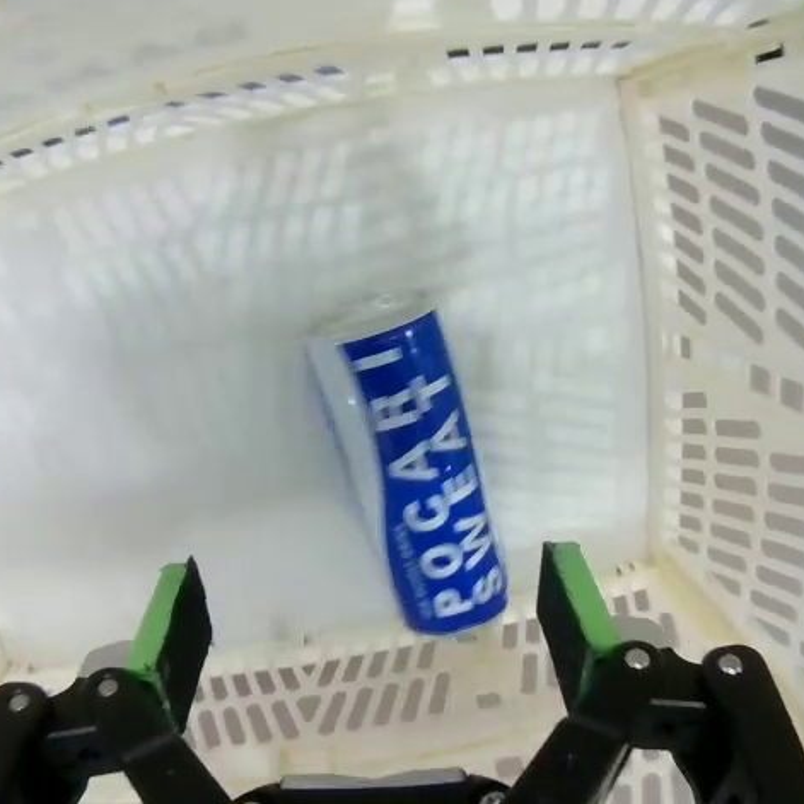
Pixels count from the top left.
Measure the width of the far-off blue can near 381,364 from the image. 4.3 centimeters
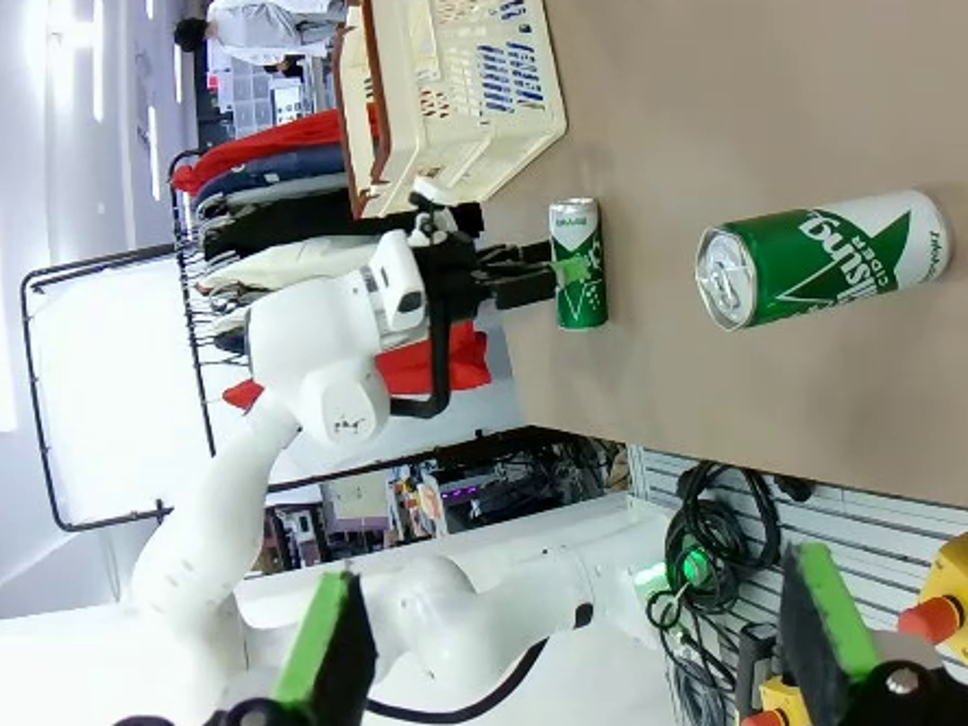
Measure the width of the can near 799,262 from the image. 4.9 centimeters
